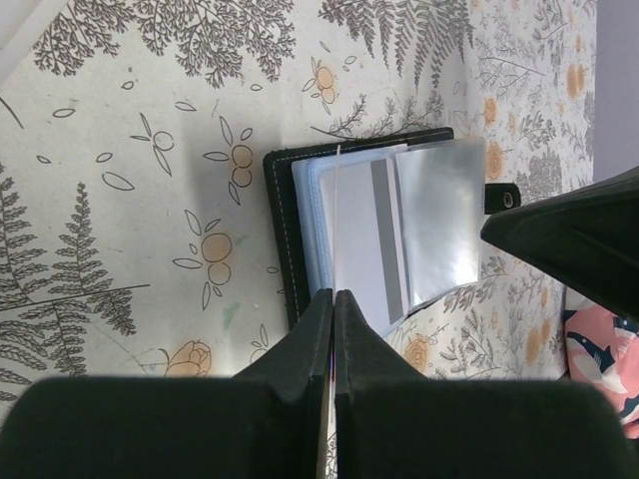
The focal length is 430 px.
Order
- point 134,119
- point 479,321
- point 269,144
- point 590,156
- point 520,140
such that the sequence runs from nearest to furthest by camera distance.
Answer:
point 134,119
point 269,144
point 479,321
point 520,140
point 590,156

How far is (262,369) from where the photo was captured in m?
0.08

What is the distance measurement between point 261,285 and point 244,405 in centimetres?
14.5

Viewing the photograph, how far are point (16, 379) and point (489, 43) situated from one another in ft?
1.14

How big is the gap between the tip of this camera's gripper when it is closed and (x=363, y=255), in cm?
5.3

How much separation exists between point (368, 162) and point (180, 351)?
113mm

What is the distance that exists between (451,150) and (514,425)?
0.711 ft

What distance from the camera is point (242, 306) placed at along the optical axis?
17.1 centimetres

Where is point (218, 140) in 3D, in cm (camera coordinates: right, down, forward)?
(-3.7, -3.7, 16.1)

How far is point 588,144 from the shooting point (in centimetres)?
54.0

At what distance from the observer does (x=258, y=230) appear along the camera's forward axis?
17.5cm

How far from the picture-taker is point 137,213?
0.463 ft

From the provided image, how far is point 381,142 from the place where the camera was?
22.1cm

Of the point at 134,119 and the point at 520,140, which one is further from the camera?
the point at 520,140

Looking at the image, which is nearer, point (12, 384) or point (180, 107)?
point (12, 384)

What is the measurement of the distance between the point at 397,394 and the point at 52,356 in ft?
0.41

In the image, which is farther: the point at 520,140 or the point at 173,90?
the point at 520,140

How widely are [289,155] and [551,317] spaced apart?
0.40 m

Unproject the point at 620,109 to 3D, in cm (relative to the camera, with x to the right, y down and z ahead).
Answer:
(41.8, -18.1, 57.1)

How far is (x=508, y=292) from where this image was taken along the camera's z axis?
1.200 ft

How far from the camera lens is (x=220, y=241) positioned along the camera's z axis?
6.41 inches

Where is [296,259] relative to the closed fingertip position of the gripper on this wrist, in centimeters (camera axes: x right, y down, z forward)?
(-1.5, -1.2, 2.9)

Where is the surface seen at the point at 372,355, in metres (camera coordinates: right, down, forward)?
(0.011, 0.024, 0.087)

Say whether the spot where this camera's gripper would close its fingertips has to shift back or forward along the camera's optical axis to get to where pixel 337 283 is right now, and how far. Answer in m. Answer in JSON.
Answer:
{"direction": "forward", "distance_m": 0.038}

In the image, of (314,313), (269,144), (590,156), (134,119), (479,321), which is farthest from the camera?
(590,156)

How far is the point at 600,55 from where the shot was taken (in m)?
0.58

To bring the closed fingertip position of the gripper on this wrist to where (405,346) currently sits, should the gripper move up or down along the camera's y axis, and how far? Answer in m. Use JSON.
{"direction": "down", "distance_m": 0.044}
